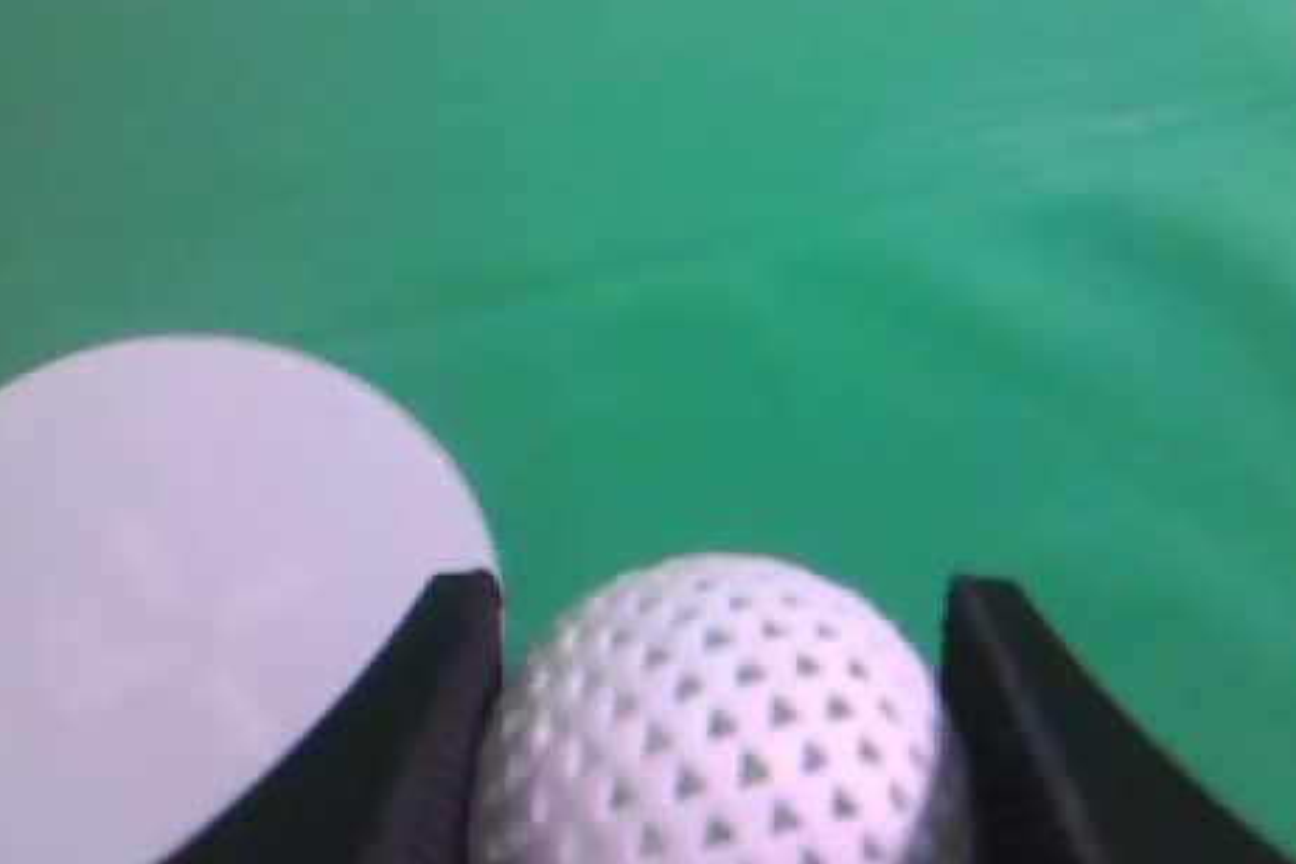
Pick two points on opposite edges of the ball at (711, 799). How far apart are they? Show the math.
True size ≈ 3.4 cm
Edge pixels: (481, 799), (957, 799)
Size in the image = 957 − 481 = 476 px
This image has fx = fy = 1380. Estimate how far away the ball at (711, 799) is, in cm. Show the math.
Distance = focal length × true size / size in the image = 1380 × 3.4 / 476 = 9.9 cm
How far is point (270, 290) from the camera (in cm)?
27.6
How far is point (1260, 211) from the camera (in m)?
0.28
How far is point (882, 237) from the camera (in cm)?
27.8
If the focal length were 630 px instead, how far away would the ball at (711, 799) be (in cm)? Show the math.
Distance = focal length × true size / size in the image = 630 × 3.4 / 476 = 4.5 cm
